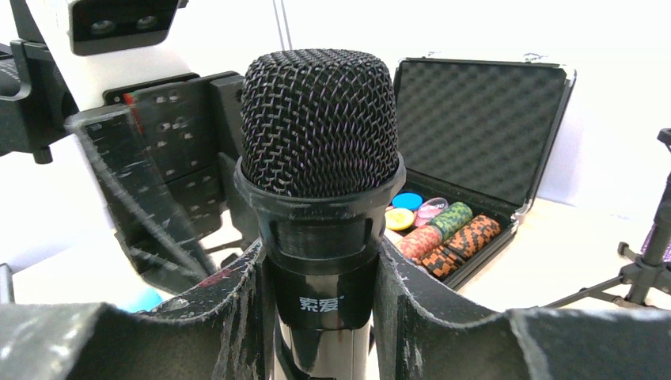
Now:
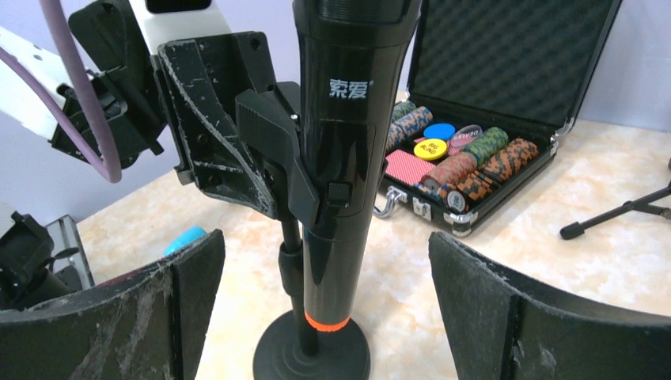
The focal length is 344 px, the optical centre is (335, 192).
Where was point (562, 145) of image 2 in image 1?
[522, 223]
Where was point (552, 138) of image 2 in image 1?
[513, 217]
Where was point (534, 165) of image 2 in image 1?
[496, 242]
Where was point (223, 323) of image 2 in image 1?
out of view
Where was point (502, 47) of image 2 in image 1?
[466, 127]
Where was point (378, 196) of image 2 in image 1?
hidden
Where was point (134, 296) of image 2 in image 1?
on the gripper
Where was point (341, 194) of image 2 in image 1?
moved
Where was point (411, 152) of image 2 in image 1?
hidden
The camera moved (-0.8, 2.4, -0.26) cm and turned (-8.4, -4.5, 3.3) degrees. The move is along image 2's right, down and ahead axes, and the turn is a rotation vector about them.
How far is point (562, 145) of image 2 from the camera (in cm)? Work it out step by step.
In image 1: (522, 223)
Lens distortion: small
Corrected for the turn = (522, 223) rotated by (8.4, 4.5, -3.3) degrees = (559, 161)
Disparity in y = 161 - 145 = 16 px
Pixels from centre = 161 - 192 = -31 px
Depth = (focal length · move down - pixels from centre · move ahead) / disparity = (344 · 2.4 - (-31) · (-0.26)) / 16 = (825.6 - 8.06) / 16 = 817.54 / 16 = 51.1 cm
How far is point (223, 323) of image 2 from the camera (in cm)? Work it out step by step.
In image 1: out of view, so can't triangulate
Depth by eye ≈ 39.8 cm
